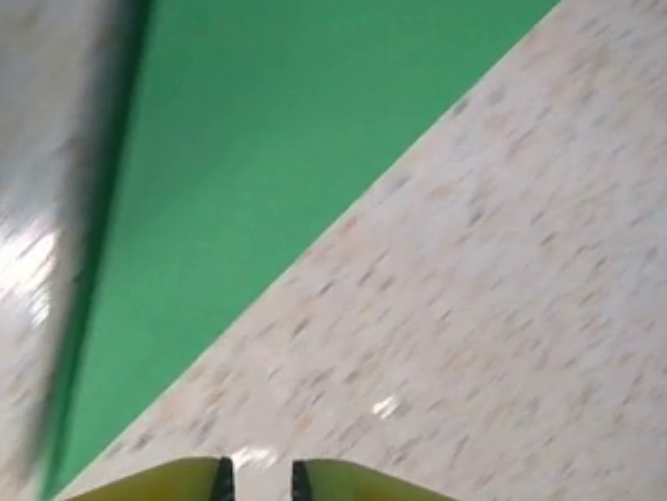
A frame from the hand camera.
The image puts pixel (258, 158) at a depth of 0.13 m.
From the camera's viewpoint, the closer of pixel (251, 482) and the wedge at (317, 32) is the wedge at (317, 32).
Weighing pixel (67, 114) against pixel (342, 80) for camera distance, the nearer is pixel (67, 114).
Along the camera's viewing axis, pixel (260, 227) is 0.14 m out.
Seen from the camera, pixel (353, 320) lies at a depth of 0.17 m.
